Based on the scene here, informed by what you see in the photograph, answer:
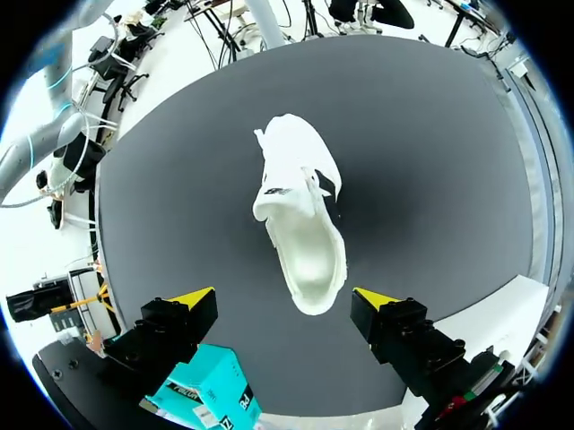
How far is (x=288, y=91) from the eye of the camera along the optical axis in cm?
31.5

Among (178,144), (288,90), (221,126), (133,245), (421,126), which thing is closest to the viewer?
(421,126)

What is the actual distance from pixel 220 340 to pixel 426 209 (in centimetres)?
50.8

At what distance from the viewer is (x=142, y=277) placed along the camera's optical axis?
42.2 centimetres

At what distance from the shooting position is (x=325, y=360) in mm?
304

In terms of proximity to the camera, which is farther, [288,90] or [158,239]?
[158,239]

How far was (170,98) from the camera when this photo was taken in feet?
1.290

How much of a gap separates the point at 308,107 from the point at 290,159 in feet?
0.546

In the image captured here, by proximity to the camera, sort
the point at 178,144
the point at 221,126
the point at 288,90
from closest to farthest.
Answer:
the point at 288,90
the point at 221,126
the point at 178,144

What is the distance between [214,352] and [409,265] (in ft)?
1.454

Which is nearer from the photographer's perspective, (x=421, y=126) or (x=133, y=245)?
(x=421, y=126)

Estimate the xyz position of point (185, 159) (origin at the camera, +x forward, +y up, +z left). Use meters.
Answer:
(0.371, 0.136, 0.225)

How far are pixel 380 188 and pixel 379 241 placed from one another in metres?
0.087

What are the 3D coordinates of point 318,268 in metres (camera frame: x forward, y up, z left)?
(0.235, -0.062, -0.043)

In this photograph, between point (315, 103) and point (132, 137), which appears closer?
point (315, 103)

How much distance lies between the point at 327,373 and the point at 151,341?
16.08 inches

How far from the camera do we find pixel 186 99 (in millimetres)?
377

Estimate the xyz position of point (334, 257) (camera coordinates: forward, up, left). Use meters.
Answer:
(0.224, -0.046, -0.060)

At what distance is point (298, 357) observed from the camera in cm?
31.7

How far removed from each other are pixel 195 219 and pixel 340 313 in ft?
1.104

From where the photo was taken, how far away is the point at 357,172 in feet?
0.951

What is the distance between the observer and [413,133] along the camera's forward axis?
0.262 metres

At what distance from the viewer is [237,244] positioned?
34.1 centimetres
